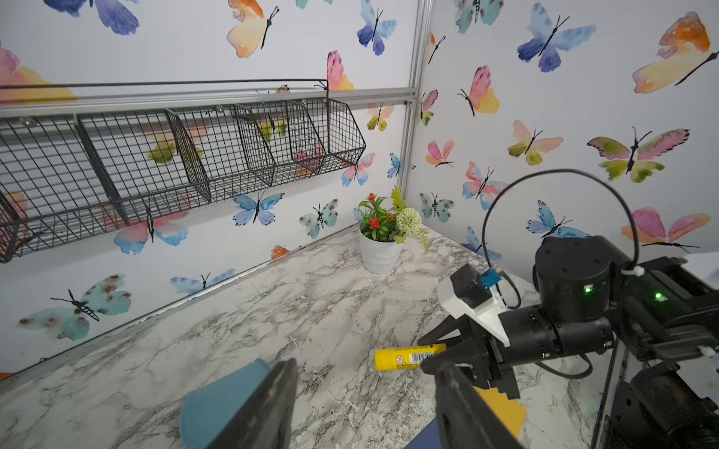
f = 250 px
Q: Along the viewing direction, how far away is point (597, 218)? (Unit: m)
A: ~0.623 m
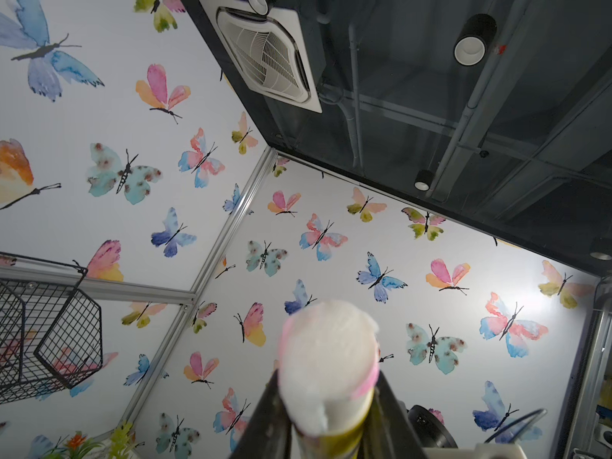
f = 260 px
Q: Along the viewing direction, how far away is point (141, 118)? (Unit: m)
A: ~0.562 m
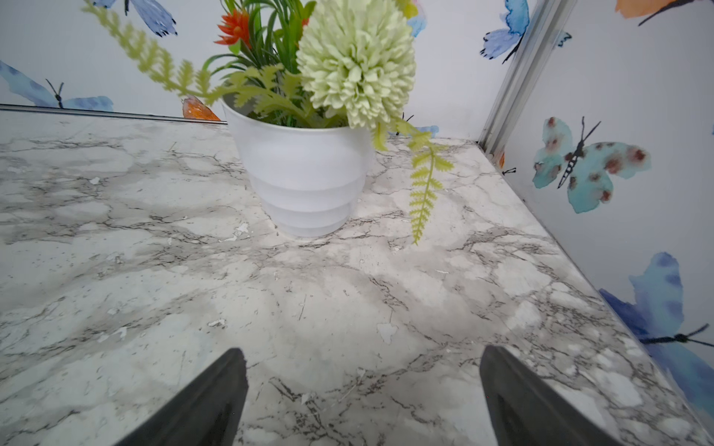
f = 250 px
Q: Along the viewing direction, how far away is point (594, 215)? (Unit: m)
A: ~0.344 m
